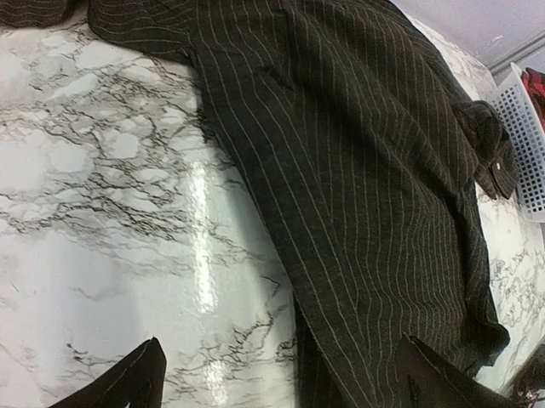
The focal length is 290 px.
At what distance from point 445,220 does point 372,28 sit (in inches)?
9.48

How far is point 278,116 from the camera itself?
0.661ft

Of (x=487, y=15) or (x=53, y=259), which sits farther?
(x=487, y=15)

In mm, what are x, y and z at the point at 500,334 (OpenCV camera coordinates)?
(259, 145, 243)

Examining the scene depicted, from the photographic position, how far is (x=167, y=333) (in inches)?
6.68

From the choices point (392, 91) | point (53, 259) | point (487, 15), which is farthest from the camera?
point (487, 15)

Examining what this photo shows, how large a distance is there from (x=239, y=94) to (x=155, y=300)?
0.160 meters

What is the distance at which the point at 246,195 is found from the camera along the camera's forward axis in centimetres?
21.6

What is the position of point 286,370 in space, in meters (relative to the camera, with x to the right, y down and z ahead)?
(0.007, 0.121, 0.194)

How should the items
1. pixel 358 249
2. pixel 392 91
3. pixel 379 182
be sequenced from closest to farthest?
pixel 358 249 → pixel 379 182 → pixel 392 91

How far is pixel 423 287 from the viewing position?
0.855 feet

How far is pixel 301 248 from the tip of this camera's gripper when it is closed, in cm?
8.6

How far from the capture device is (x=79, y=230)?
0.162 meters

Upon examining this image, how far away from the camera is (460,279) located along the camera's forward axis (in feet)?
0.973

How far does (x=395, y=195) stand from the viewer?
257 mm

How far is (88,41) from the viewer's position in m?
0.189

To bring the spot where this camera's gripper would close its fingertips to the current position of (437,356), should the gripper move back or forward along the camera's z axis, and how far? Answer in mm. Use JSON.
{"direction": "back", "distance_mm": 22}

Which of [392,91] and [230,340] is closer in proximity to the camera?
[230,340]

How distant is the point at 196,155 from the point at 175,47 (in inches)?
3.95

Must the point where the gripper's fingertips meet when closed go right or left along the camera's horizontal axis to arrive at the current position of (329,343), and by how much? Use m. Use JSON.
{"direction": "right", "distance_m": 0.030}

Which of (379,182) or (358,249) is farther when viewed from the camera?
(379,182)

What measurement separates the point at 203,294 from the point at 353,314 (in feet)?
0.331

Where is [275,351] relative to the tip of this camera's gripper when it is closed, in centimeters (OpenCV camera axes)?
(-0.3, 5.2, 10.2)

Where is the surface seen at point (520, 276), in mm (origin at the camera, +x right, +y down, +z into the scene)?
(445, 123, 387)

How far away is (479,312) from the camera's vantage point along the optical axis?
275 millimetres

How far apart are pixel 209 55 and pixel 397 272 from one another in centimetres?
25.2

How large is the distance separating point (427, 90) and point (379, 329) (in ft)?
0.875
